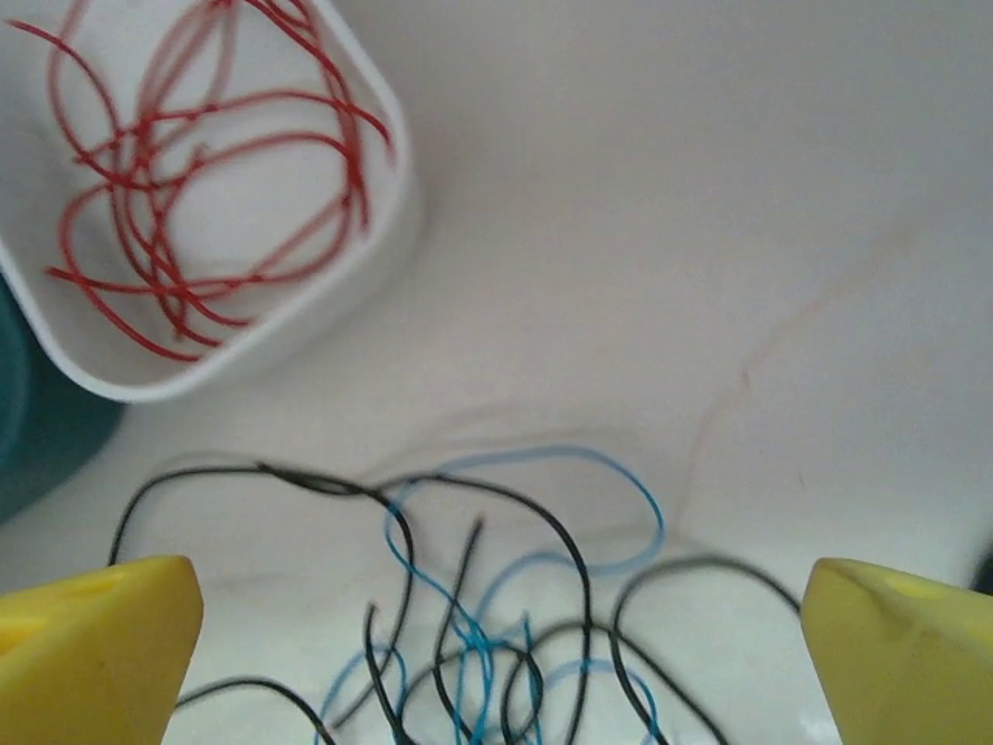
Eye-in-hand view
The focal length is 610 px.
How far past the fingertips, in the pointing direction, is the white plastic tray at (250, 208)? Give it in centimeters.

22.2 cm ahead.

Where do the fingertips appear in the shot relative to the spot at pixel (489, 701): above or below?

The fingertips appear above the spot at pixel (489, 701) in the shot.

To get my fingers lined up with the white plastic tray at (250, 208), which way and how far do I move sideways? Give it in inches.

Maybe 4.7 in to the left.

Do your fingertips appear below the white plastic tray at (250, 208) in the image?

Yes.

